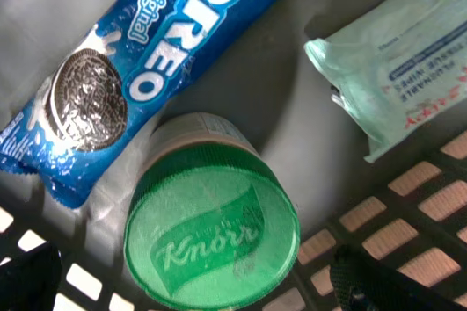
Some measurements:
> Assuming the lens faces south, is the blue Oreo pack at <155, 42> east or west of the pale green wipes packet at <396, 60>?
East.
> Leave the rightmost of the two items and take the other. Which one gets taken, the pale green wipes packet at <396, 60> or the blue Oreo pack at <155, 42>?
The blue Oreo pack.
